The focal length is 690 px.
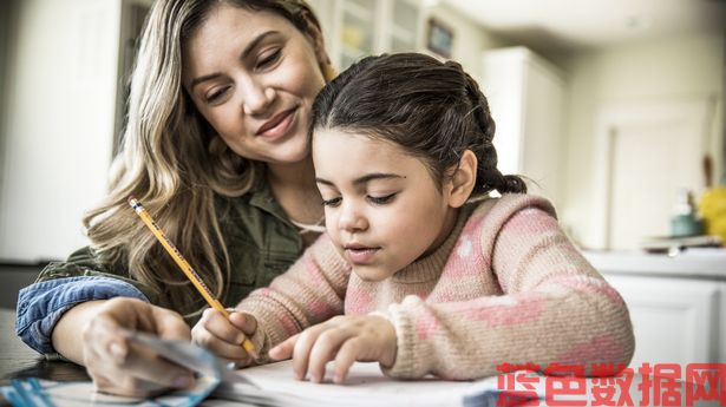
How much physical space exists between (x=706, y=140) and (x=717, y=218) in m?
3.71

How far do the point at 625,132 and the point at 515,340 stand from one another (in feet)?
19.1

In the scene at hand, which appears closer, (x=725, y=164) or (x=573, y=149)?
(x=725, y=164)

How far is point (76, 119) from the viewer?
2.64 m

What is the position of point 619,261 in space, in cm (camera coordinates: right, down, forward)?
(70, 16, 188)

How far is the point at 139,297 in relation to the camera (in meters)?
0.82

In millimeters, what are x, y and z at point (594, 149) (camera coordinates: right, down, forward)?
(2049, -481, 6094)

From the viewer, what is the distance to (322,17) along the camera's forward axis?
11.7ft

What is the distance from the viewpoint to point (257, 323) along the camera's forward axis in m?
0.83

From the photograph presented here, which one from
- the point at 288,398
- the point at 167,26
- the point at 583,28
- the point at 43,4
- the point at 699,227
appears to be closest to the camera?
the point at 288,398

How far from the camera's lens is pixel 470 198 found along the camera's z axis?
3.15ft

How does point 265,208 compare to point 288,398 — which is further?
point 265,208

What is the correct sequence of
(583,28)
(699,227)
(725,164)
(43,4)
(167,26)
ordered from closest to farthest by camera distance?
1. (167,26)
2. (699,227)
3. (43,4)
4. (725,164)
5. (583,28)

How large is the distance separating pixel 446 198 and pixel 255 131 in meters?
0.36

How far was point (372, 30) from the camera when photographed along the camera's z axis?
13.0 feet

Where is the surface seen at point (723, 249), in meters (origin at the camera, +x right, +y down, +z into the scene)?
(1.03, 0.13, 1.96)

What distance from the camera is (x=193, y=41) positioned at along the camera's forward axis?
3.51 ft

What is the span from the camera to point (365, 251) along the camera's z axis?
82cm

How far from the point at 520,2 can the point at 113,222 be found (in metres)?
4.47

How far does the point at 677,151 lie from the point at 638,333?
4451 mm

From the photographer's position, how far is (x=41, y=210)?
2.69 meters

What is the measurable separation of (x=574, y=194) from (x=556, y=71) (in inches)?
43.8

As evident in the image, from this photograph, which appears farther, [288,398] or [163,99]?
[163,99]
